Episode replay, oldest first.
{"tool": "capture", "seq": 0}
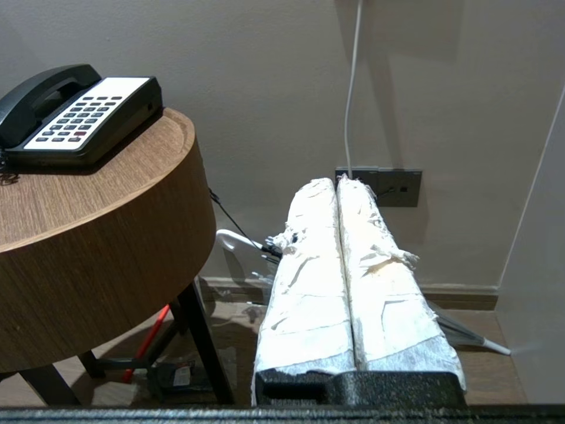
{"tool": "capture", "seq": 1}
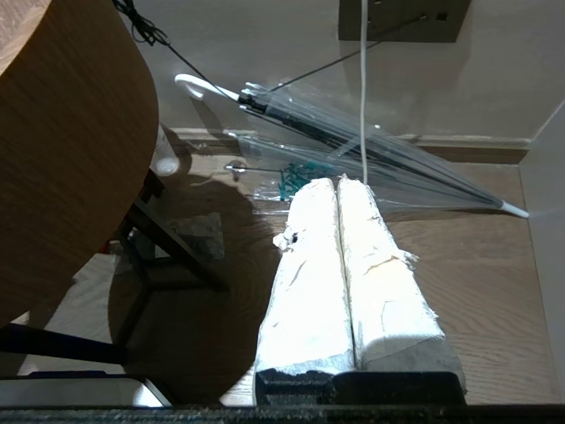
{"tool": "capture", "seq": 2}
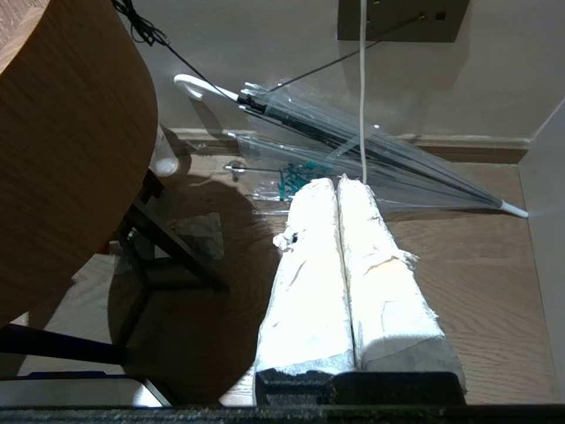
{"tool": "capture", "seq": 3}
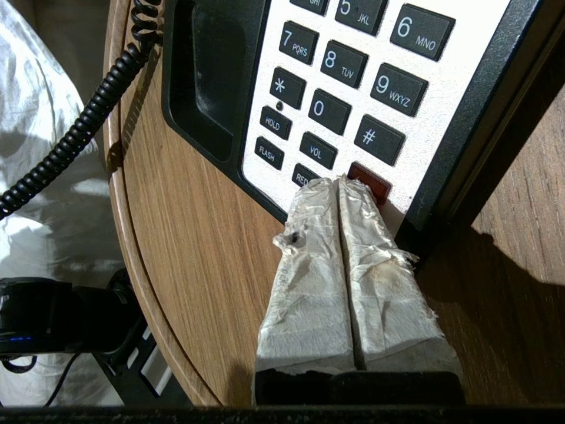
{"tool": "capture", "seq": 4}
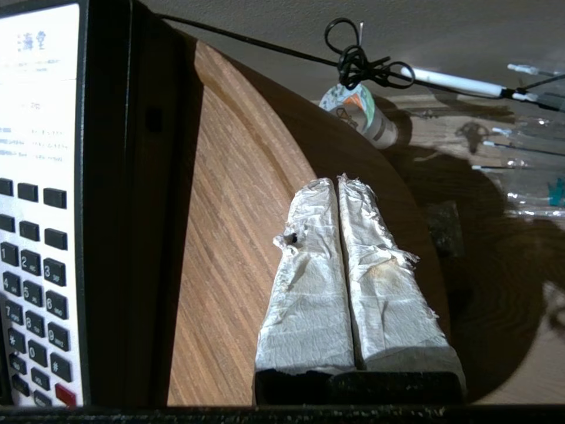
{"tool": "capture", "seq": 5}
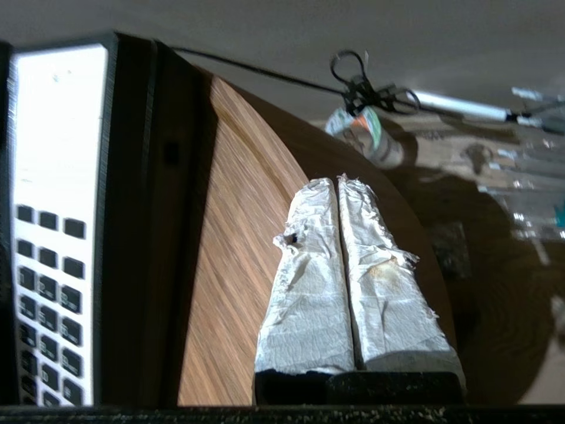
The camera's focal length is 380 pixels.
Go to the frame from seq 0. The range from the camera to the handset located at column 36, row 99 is 19.9 inches.
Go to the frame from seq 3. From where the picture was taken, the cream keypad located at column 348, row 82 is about 4.4 inches away.
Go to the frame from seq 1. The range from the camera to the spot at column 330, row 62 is 24.3 inches.
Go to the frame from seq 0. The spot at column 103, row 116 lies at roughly 19.6 inches from the camera.
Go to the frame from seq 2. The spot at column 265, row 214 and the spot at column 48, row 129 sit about 22.8 inches from each other.
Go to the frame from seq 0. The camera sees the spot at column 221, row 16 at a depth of 24.9 inches.
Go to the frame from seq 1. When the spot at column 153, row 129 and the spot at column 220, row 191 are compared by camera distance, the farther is the spot at column 220, row 191.
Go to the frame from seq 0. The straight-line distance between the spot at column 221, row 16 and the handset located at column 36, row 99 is 12.1 inches.
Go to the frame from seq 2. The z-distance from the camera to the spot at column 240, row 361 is 27.9 inches.
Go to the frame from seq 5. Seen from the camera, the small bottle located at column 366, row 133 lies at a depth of 26.9 inches.
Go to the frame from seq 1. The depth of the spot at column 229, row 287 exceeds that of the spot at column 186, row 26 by 6.6 inches.
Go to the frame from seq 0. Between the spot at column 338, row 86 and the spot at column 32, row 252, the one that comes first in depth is the spot at column 32, row 252.
